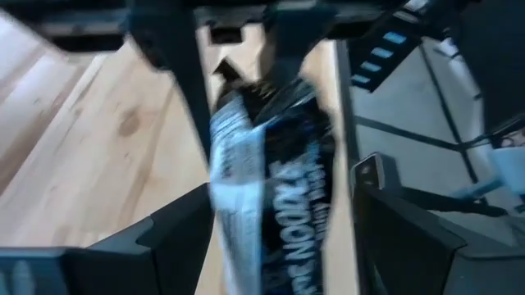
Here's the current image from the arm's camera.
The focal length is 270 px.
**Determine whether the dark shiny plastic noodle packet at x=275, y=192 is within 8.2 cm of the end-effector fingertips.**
Yes.

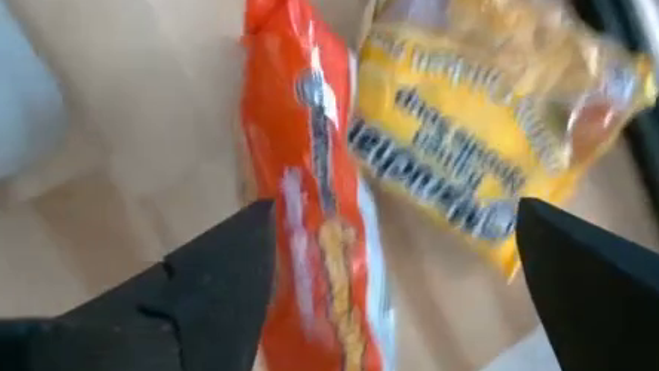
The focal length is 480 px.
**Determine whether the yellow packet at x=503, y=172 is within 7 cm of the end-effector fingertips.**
No.

